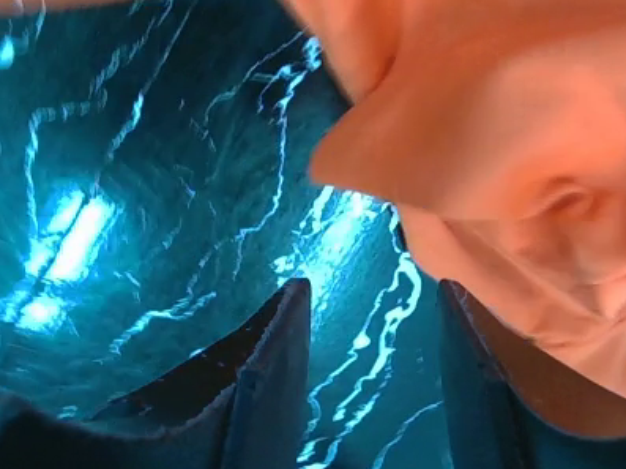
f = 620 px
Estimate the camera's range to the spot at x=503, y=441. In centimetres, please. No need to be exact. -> 8cm, roughly.
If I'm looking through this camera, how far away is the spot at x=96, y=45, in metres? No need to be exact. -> The camera is 0.20m from the spot at x=96, y=45.
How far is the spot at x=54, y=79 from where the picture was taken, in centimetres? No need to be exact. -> I'd estimate 21cm.
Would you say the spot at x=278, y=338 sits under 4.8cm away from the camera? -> No
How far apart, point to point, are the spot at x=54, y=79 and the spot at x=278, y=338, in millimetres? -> Approximately 141mm.
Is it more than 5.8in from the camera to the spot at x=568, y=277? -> Yes
